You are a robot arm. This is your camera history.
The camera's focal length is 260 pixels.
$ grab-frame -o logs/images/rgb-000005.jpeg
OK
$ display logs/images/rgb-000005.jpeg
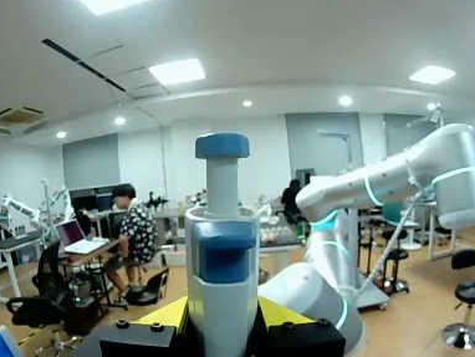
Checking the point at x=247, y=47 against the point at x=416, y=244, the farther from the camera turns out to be the point at x=416, y=244.
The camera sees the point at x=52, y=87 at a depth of 2.6 meters.
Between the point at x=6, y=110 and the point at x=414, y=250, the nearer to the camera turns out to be the point at x=6, y=110.
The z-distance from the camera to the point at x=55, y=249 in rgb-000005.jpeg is 1.5 meters.
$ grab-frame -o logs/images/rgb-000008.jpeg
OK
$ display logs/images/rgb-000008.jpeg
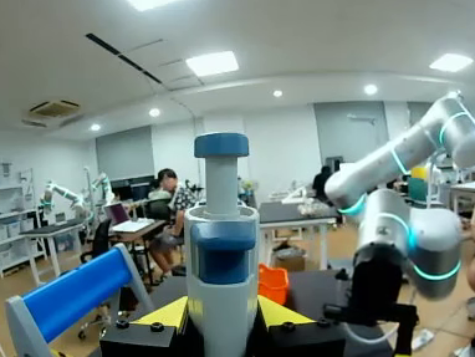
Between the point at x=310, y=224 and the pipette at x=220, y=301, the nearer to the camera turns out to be the pipette at x=220, y=301.
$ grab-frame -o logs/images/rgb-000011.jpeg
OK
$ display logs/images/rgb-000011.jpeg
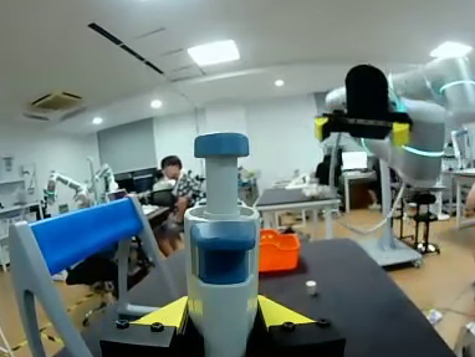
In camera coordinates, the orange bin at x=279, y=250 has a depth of 0.7 meters.
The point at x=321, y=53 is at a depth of 3.6 meters.
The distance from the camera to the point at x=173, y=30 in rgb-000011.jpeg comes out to 2.5 meters.
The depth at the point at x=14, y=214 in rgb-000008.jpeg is 3.3 meters.
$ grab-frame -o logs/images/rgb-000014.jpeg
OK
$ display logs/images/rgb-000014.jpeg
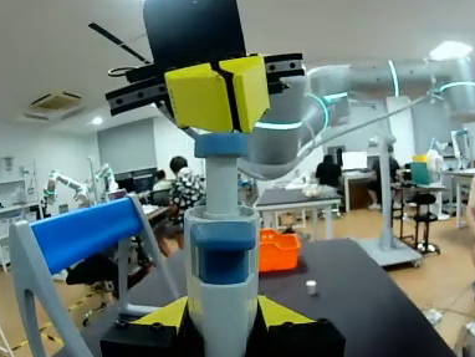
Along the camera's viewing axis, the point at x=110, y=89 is 3.7 meters out.
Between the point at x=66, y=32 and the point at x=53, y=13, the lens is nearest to the point at x=53, y=13.
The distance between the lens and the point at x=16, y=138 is 3.6 meters.
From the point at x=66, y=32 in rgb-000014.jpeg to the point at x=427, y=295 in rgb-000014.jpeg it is 3.9 meters.
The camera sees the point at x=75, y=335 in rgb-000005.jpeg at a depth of 1.7 meters.
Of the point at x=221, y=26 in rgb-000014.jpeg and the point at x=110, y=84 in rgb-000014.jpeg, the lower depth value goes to the point at x=221, y=26 in rgb-000014.jpeg.
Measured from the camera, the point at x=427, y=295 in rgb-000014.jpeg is 1.5 meters away.
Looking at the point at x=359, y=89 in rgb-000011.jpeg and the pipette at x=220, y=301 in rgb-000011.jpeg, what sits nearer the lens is the pipette at x=220, y=301 in rgb-000011.jpeg.
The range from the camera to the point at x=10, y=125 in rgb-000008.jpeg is 3.4 meters.
